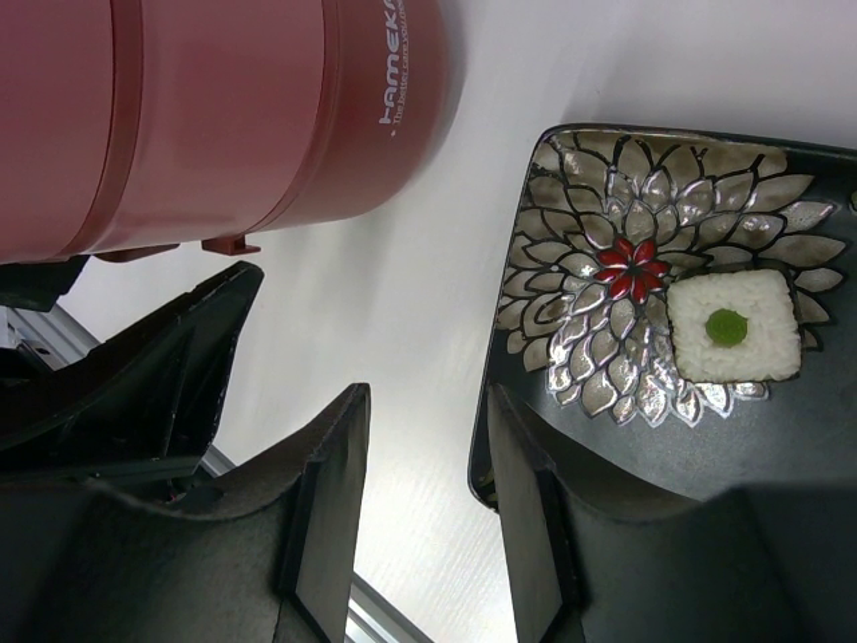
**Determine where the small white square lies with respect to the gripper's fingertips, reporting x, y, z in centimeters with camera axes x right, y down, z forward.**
(11.3, -3.0, 3.0)

